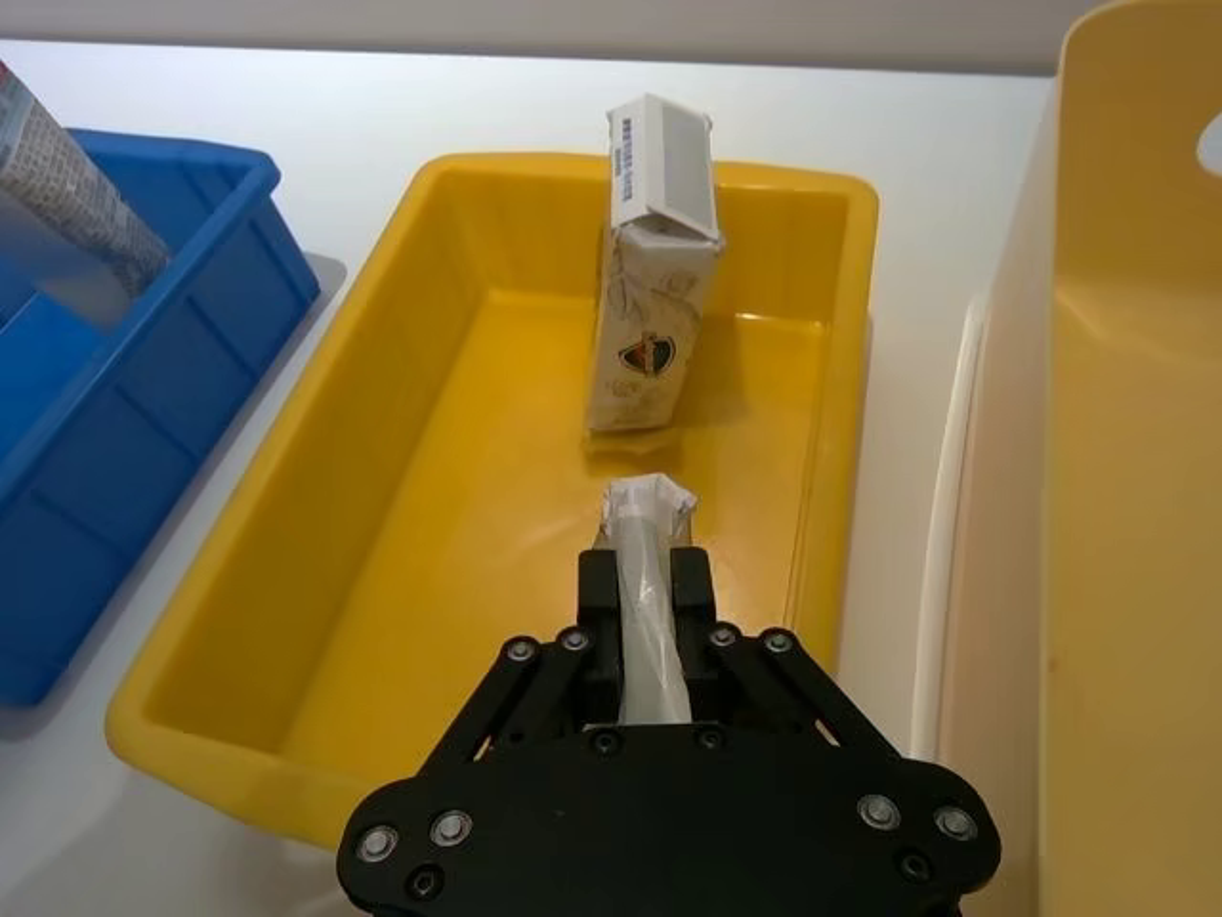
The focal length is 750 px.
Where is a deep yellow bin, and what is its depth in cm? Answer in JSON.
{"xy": [405, 526], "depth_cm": 29.4}
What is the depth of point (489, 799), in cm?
10.9
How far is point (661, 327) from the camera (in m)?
0.244
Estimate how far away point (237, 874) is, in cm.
24.0
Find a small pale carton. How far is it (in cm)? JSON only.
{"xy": [663, 237], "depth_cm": 21.8}
